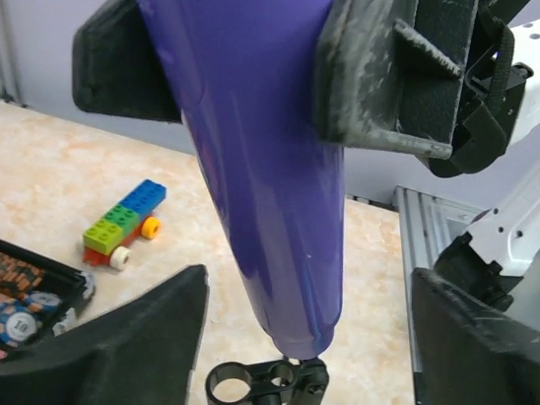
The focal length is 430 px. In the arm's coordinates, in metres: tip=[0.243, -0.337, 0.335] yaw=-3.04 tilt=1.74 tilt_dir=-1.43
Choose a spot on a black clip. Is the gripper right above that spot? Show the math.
Black clip: pixel (287, 383)
Where the gripper would land: below the picture
Error right in the picture ≈ 0.017 m
Error up in the picture ≈ 0.040 m
Picture right, in the arm's axes = (cos(yaw), sin(yaw)) = (cos(-3.04), sin(-3.04)) = (-0.995, -0.101)
Picture up, in the arm's axes = (-sin(yaw), cos(yaw)) = (0.101, -0.995)
Move = error right * picture right + error up * picture up = 0.017 * (-0.995, -0.101) + 0.040 * (0.101, -0.995) = (-0.013, -0.042) m
New position = tip + move = (0.243, -0.337) + (-0.013, -0.042) = (0.230, -0.379) m
Distance to move = sqrt((-0.013)^2 + (-0.042)^2) = 0.044 m
Lined up (within 0.02 m)? 0.044 >= 0.02, so no
